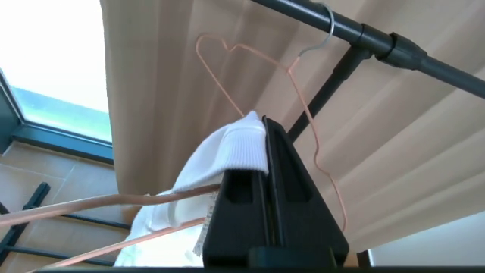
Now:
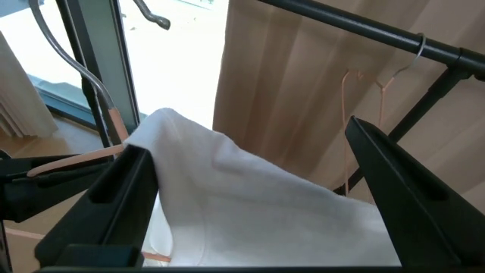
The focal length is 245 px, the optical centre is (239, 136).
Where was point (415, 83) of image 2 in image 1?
[322, 59]
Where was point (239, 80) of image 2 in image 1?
[134, 54]
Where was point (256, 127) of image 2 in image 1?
[164, 109]
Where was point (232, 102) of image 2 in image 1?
[130, 81]
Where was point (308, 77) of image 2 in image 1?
[215, 51]
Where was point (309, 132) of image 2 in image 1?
[223, 111]
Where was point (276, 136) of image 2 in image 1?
[188, 118]
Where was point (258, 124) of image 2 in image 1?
[165, 106]
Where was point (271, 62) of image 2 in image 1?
[170, 32]
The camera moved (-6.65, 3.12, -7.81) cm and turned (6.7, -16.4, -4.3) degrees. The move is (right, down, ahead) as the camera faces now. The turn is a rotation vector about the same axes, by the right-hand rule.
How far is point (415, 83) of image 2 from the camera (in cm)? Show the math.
Same point in image 1: (322, 59)
Lens distortion: small
With the camera's turn undone = (322, 59) rotated by (-6.7, 16.4, 4.3) degrees = (413, 90)
Parallax in y = 90 - 83 = 7 px, too small to triangulate
Estimated depth: about 52.9 cm
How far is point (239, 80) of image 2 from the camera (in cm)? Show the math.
Same point in image 1: (134, 54)
Lens distortion: small
With the camera's turn undone = (134, 54) rotated by (-6.7, 16.4, 4.3) degrees = (216, 85)
Parallax in x = 216 - 239 = -23 px
Pixels from centre = 216 - 239 = -23 px
Depth = (focal length * move right - pixels from centre * move ahead) / parallax = (245 * (-6.65) - (-23) * (-7.81)) / (-23) = (-1629.25 - 179.63) / (-23) = -1808.88 / (-23) = 78.6 cm
